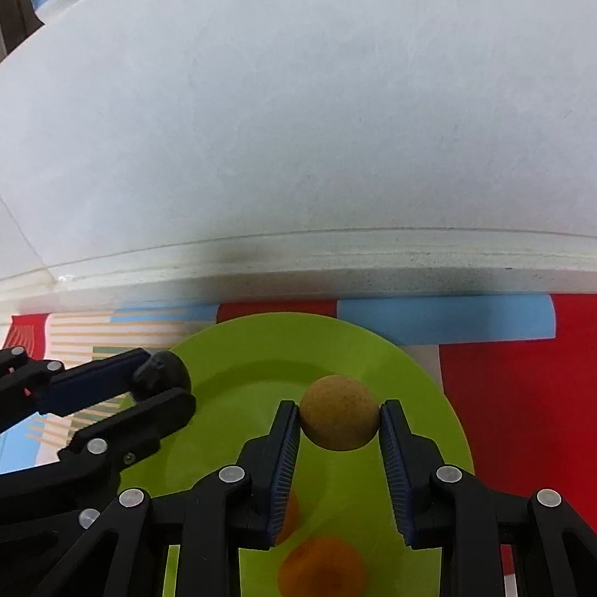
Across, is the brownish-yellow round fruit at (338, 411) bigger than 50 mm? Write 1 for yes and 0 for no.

0

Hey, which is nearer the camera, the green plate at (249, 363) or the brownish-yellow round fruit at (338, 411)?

The brownish-yellow round fruit

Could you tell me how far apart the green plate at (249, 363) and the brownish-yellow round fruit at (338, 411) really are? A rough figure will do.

~4 in

